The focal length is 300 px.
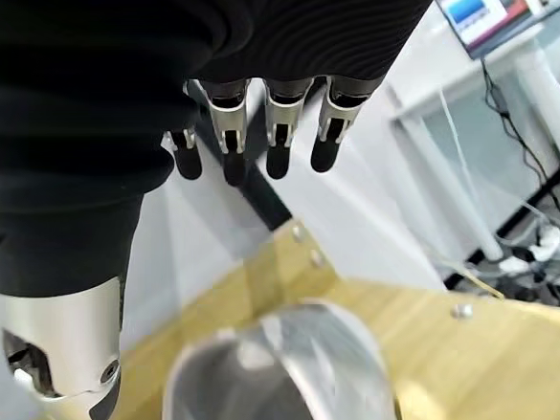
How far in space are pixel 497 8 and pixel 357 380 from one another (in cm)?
115.9

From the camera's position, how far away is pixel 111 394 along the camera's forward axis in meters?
0.078

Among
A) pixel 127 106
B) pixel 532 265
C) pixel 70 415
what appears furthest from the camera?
pixel 532 265

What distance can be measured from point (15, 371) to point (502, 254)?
133.0 cm

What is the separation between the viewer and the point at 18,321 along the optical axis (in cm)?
5.7

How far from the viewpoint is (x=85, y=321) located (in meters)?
0.063

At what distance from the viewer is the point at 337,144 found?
0.161 metres

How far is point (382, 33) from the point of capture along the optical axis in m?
0.076

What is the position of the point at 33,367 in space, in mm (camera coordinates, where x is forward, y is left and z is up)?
(62, 55, -35)

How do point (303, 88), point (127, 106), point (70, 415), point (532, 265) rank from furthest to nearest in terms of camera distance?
1. point (532, 265)
2. point (303, 88)
3. point (70, 415)
4. point (127, 106)

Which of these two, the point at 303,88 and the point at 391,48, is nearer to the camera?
the point at 391,48

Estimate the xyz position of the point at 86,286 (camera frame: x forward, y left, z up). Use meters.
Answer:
(0.060, 0.041, -0.016)

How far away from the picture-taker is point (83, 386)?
69mm

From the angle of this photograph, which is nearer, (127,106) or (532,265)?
(127,106)

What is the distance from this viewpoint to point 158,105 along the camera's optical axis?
0.176ft

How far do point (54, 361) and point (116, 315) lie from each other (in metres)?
0.015

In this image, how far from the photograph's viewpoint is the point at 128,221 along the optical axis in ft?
0.205

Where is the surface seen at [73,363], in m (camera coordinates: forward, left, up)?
(0.065, 0.048, -0.035)

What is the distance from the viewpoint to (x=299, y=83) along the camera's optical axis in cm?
10.5

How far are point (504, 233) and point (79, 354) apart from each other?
4.597ft

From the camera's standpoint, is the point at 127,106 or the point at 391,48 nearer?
the point at 127,106

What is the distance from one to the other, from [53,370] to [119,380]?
0.075 ft
